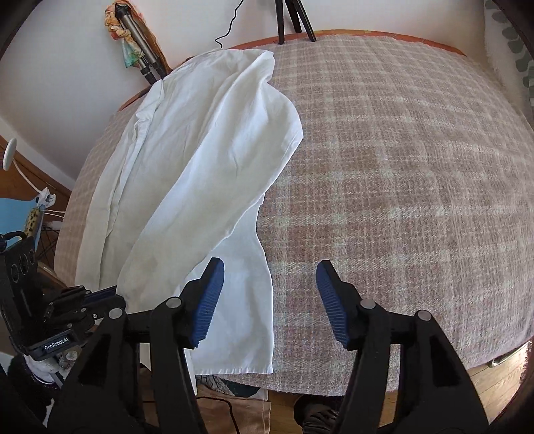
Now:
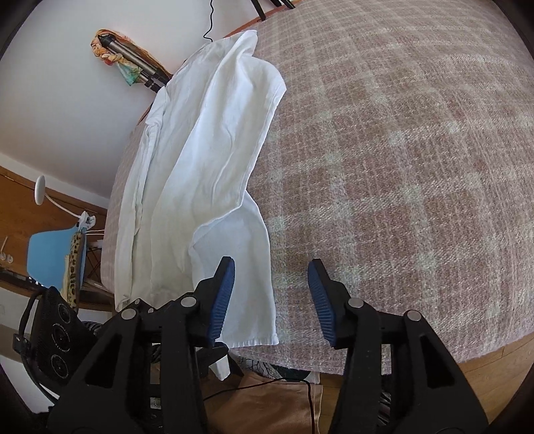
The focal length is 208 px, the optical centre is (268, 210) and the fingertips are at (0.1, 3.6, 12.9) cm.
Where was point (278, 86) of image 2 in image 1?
[298, 130]
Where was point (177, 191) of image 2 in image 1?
[169, 207]
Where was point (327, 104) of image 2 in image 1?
[340, 164]
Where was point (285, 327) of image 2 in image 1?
[279, 357]
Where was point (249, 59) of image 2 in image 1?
[269, 89]
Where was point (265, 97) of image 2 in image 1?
[283, 137]
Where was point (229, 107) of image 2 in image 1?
[242, 134]
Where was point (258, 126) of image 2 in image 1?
[269, 165]
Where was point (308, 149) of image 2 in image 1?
[317, 204]
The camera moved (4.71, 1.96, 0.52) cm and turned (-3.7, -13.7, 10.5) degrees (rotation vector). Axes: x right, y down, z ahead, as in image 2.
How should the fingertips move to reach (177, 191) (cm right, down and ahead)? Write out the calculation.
Same point in image 1: (169, 207)
Lens distortion: small
Corrected for the turn = (169, 207) rotated by (3.7, 13.7, -10.5) degrees = (224, 207)
Parallax in x = 224 - 177 = 47 px
Pixels from centre = 224 - 268 = -44 px
Depth = (focal length × move right - pixels from centre × move ahead) / parallax = (208 × 4.71 - (-44) × 0.52) / 47 = (979.68 - (-22.88)) / 47 = 1002.56 / 47 = 21.3 cm
Right of the camera ≈ -10.1 cm
Down from the camera ≈ -2.2 cm
Offset = (right, down, depth) - fingertips = (-10.1, -2.2, 21.3) - (0.1, 3.6, 12.9) = (-10.2, -5.8, 8.4) cm
Would the fingertips close on that exact spot? no
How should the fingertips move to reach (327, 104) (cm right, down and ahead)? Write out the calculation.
Same point in image 1: (340, 164)
Lens distortion: large, but it mostly cancels out here
Corrected for the turn = (340, 164) rotated by (3.7, 13.7, -10.5) degrees = (391, 124)
Parallax in x = 391 - 327 = 64 px
Pixels from centre = 391 - 268 = 123 px
Depth = (focal length × move right - pixels from centre × move ahead) / parallax = (208 × 4.71 - 123 × 0.52) / 64 = (979.68 - 63.96) / 64 = 915.72 / 64 = 14.3 cm
Right of the camera ≈ 4.7 cm
Down from the camera ≈ -8.3 cm
Offset = (right, down, depth) - fingertips = (4.7, -8.3, 14.3) - (0.1, 3.6, 12.9) = (4.6, -11.9, 1.4) cm
Would the fingertips close on that exact spot? no
